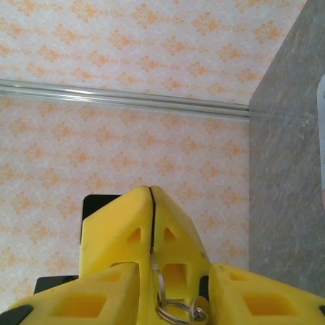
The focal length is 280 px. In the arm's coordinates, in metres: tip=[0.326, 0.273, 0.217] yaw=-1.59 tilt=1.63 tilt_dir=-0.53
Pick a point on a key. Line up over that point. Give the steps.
Key: pixel (160, 282)
Going straight down, the gripper lands at: (175, 275)
Gap right in the image: about -0.004 m
Gap up in the image: about 0.005 m (measured parallel to the ground, though from here the point appears below the landing spot)
Image right, in the arm's axes = (cos(yaw), sin(yaw)) = (cos(-1.59), sin(-1.59)) = (-0.019, -1.000)
Image up, in the arm's axes = (-sin(yaw), cos(yaw)) = (1.000, -0.019)
Move = gap right * image right + gap up * image up = -0.004 * (-0.019, -1.000) + 0.005 * (1.000, -0.019) = (0.005, 0.004) m
New position = tip + move = (0.326, 0.273) + (0.005, 0.004) = (0.331, 0.277) m
Distance to move = sqrt(0.005^2 + 0.004^2) = 0.006 m
Lined up before moving (within 0.02 m)? 0.006 < 0.02, so yes
